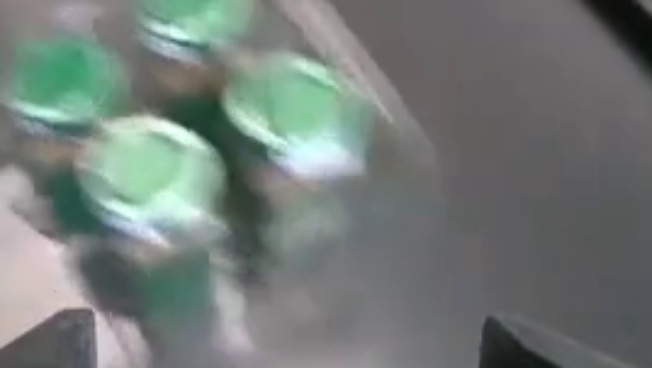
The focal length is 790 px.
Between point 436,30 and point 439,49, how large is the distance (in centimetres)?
1.5

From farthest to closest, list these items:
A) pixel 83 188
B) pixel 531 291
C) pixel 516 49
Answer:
pixel 516 49
pixel 531 291
pixel 83 188

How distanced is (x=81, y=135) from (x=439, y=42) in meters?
0.254

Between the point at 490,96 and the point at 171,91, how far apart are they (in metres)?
0.205

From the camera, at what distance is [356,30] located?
491 millimetres

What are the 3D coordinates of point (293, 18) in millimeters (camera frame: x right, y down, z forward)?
(-17, -76, 367)

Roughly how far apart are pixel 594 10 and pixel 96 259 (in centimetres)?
33.7

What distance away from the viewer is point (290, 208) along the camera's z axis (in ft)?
1.104

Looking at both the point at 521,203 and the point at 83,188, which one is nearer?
the point at 83,188

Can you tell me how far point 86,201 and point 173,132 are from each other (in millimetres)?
52

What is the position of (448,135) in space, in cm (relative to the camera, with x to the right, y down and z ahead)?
(6.6, -2.7, 45.6)

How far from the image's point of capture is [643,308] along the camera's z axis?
41.0cm

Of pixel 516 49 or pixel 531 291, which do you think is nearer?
pixel 531 291

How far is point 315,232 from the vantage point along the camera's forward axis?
36.3 cm

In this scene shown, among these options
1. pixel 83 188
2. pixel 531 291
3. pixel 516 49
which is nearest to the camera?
pixel 83 188

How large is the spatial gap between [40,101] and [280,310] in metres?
0.157

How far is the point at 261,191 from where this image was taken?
326mm

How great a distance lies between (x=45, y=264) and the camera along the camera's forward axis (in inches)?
15.32

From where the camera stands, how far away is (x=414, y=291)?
40.3cm

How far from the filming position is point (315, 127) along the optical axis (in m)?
0.309

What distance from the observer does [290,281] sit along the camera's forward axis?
15.16 inches

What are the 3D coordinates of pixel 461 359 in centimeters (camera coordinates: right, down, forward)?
(6.2, 8.4, 38.7)
